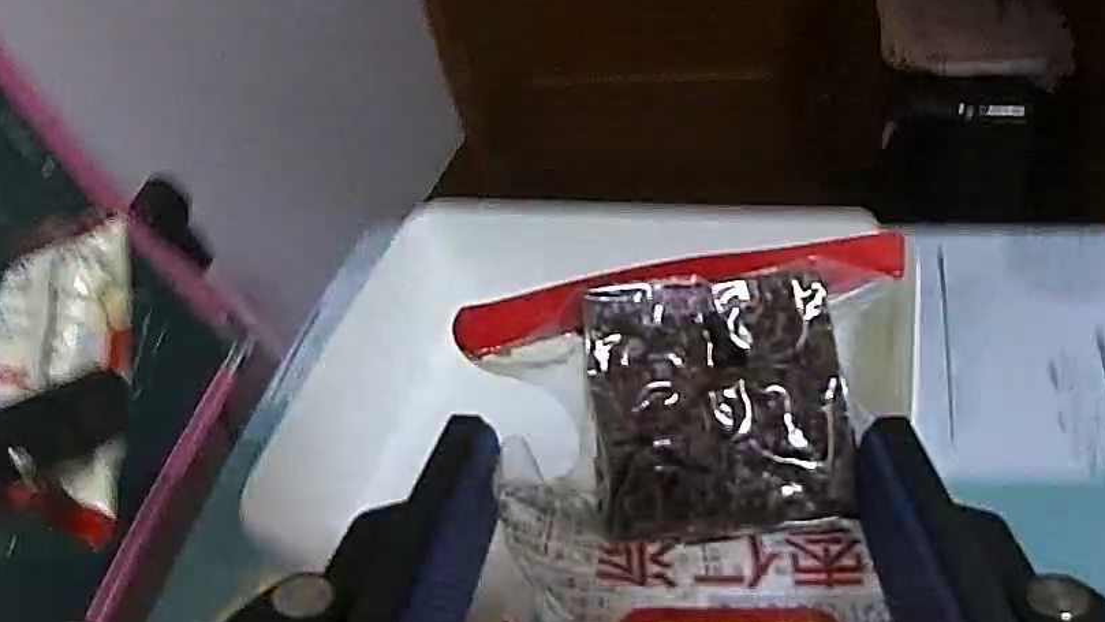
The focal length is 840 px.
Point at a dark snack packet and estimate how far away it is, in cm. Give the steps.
Position in the image: (716, 387)
Opposite edges: (591, 417), (845, 391)
Size in pixels = √((845 - 591)² + (417 - 391)²) = 255 px
True size ≈ 3.9 cm
Depth = focal length × true size / size in pixels = 840 × 3.9 / 255 = 12.8 cm
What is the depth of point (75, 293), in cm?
16.1
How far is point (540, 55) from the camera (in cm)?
172.3
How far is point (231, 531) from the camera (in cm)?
43.8
